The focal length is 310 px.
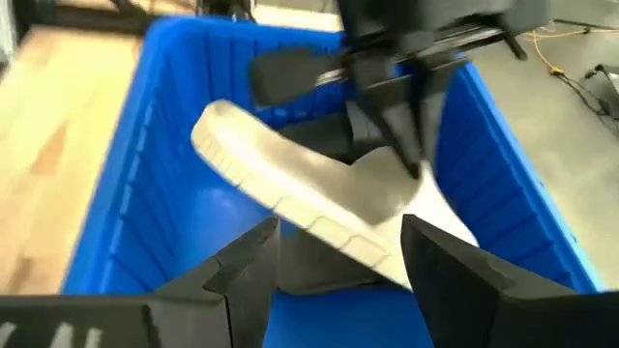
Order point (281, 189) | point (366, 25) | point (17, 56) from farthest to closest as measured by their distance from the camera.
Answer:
point (17, 56) → point (281, 189) → point (366, 25)

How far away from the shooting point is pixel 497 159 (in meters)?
0.39

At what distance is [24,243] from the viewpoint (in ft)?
1.30

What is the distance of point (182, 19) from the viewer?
1.281 feet

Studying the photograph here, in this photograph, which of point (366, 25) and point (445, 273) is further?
point (366, 25)

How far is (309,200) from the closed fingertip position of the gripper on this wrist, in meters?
0.12

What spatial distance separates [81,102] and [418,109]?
580mm

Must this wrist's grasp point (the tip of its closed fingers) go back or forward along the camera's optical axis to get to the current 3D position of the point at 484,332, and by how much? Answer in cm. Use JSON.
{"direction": "back", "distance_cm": 4.6}

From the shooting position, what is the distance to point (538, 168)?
2035mm

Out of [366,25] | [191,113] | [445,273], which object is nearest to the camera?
[445,273]

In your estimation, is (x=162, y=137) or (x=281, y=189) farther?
(x=162, y=137)

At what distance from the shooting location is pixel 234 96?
1.593 ft

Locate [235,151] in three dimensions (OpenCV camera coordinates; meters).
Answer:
(-0.057, -0.017, 0.226)

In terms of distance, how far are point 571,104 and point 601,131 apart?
0.30 m

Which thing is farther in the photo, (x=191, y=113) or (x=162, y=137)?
(x=191, y=113)

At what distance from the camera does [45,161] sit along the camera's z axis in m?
0.47

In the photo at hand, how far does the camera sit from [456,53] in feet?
0.70

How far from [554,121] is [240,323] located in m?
2.99

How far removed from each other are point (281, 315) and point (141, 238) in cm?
20.9

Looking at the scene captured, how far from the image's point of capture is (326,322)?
0.41m

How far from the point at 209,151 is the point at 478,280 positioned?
0.661 feet

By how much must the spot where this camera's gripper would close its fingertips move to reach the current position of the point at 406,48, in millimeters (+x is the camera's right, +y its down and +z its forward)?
(46, -96, 84)

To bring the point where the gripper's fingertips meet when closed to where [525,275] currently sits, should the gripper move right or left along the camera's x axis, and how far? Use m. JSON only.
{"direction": "right", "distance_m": 0.033}

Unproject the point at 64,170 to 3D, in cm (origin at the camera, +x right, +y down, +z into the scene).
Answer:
(-37.4, -0.6, 46.3)

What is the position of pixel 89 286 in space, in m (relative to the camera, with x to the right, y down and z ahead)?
(-0.151, 0.075, 0.208)

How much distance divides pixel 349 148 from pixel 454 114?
16.5 centimetres

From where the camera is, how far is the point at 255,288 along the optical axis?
0.07 meters
